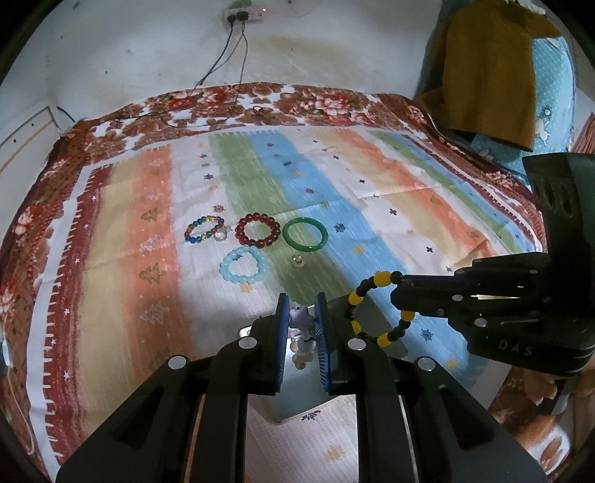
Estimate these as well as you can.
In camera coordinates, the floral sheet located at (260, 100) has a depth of 82 cm.
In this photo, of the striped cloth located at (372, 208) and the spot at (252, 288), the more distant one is the striped cloth located at (372, 208).
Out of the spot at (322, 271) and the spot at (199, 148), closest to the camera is the spot at (322, 271).
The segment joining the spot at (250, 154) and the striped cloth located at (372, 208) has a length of 33 cm.
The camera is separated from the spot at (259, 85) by 84 cm.
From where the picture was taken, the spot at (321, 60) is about 87 cm away.
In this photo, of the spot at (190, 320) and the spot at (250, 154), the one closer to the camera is the spot at (190, 320).
